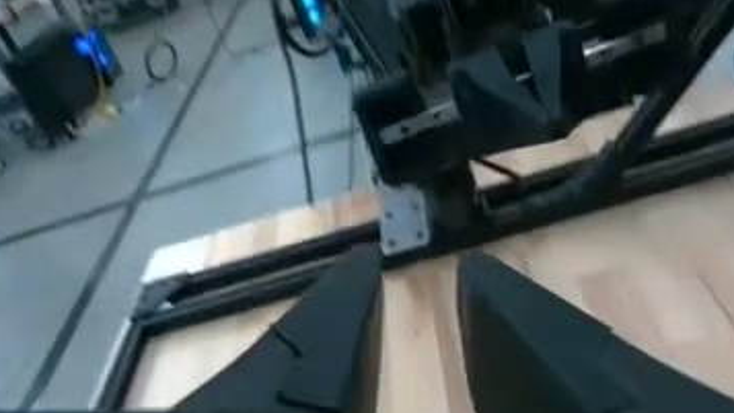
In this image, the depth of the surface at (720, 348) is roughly 55 centimeters.
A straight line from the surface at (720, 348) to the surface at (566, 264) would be 18 centimeters long.
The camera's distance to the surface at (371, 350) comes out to 8 centimeters.
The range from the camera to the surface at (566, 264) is 70 centimeters.
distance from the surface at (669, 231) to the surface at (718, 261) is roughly 7 centimeters
